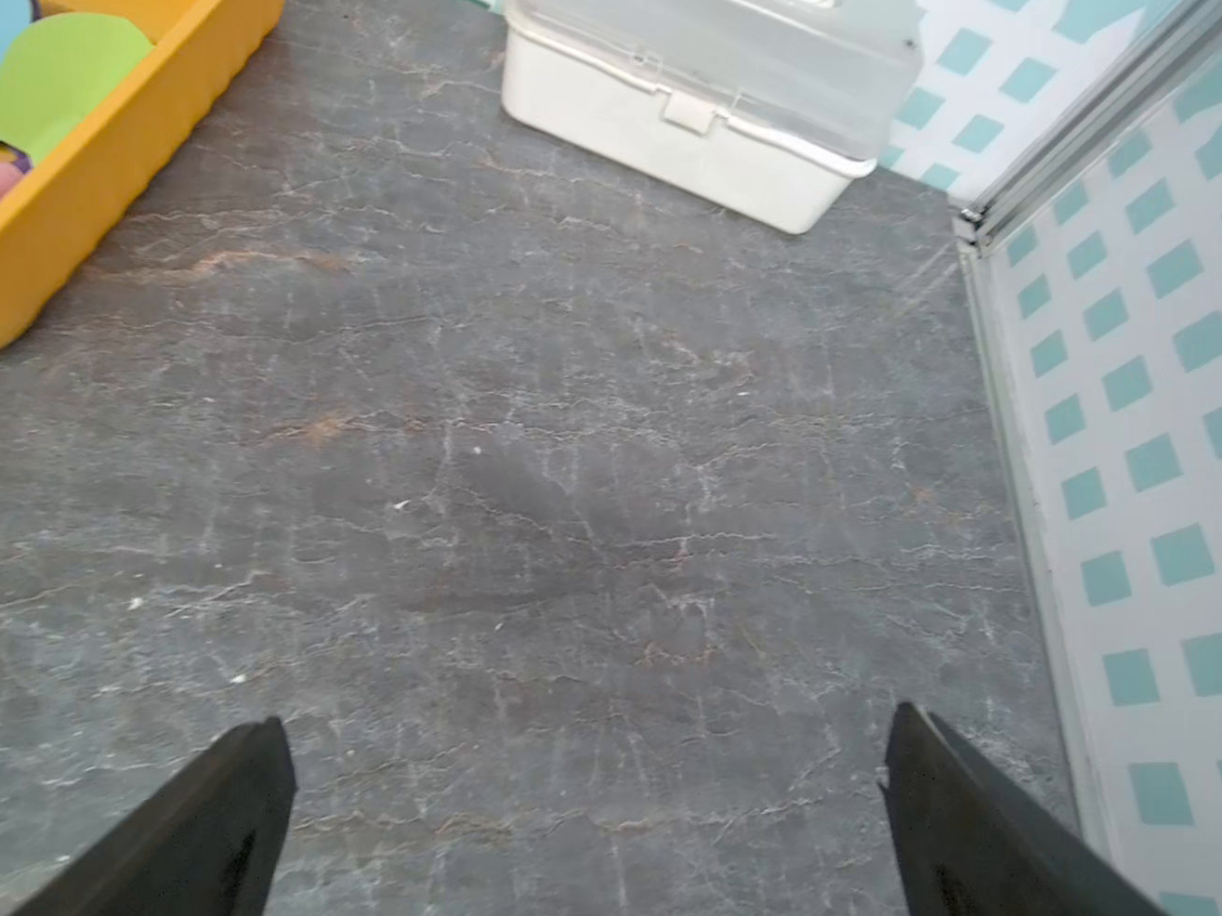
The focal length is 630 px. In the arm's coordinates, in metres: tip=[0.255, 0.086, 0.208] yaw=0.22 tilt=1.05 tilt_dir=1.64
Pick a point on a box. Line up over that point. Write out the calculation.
Box: at (160, 71)
Where the gripper would land: (452, 817)
Gap right in the picture ≈ -0.183 m
Gap up in the picture ≈ 0.288 m
Picture right, in the arm's axes = (cos(yaw), sin(yaw)) = (cos(0.22), sin(0.22)) = (0.976, 0.218)
Picture up, in the arm's axes = (-sin(yaw), cos(yaw)) = (-0.218, 0.976)
Move = gap right × picture right + gap up × picture up = -0.183 × (0.976, 0.218) + 0.288 × (-0.218, 0.976) = (-0.241, 0.241) m
Goal = tip + move = (0.255, 0.086) + (-0.241, 0.241) = (0.014, 0.327) m
Length of the move = √((-0.241)² + 0.241²) = 0.341 m
Already lined up (within 0.02 m)? 0.341 ≥ 0.02, so no
